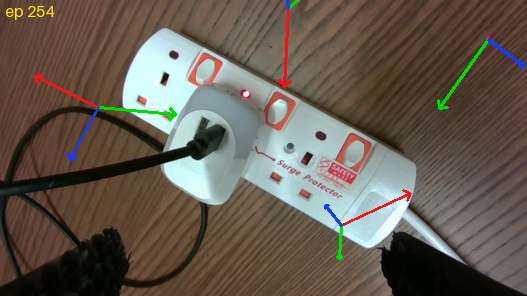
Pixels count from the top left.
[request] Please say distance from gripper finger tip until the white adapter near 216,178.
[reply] 0.065 meters
